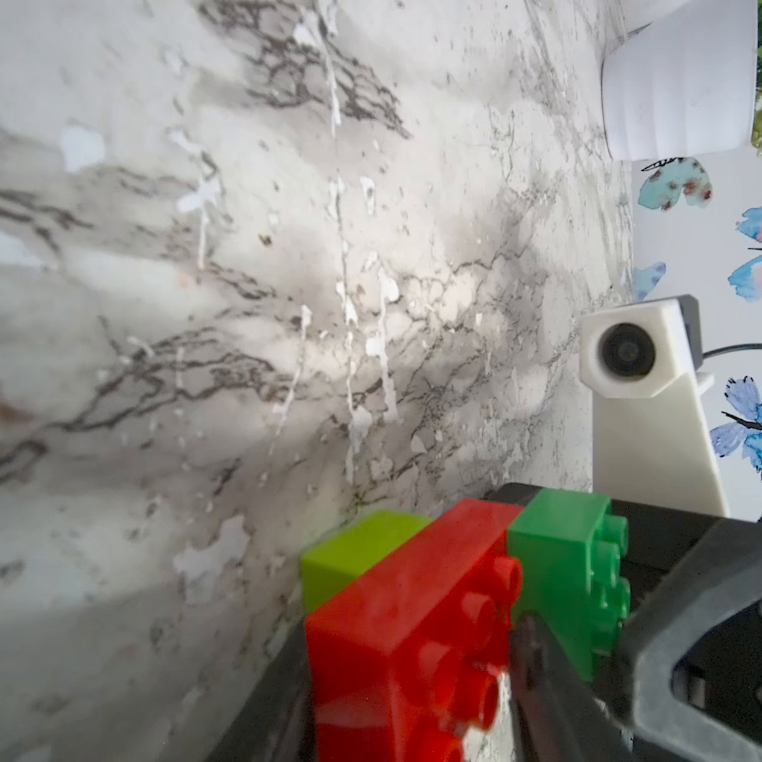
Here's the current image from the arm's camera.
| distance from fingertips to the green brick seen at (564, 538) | 40 mm |
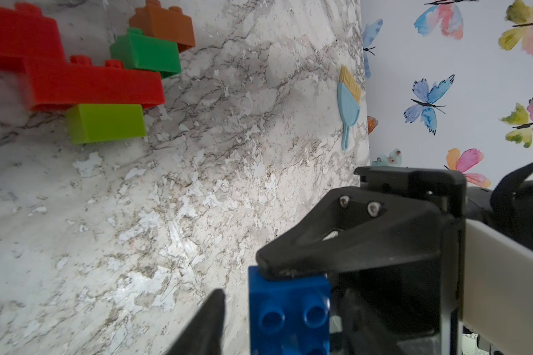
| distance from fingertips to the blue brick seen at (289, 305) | 18 mm |
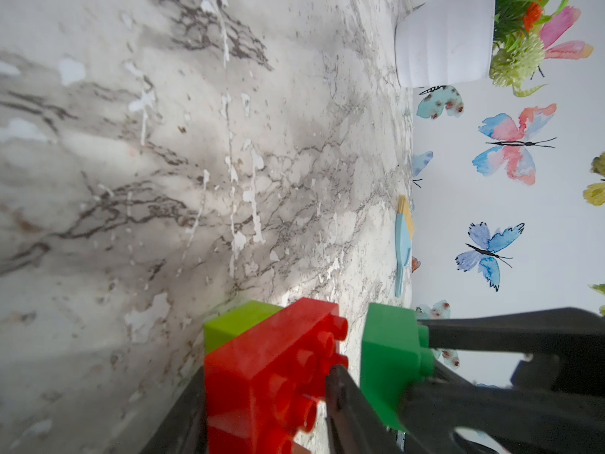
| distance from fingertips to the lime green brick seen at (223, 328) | 26 mm |
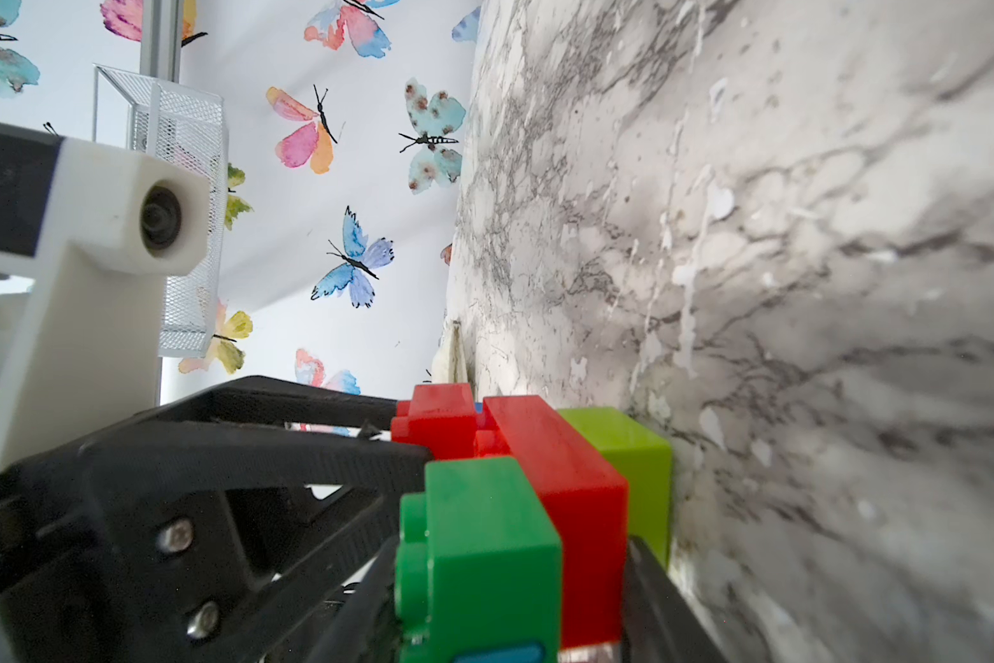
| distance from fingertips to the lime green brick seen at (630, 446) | 38 mm |
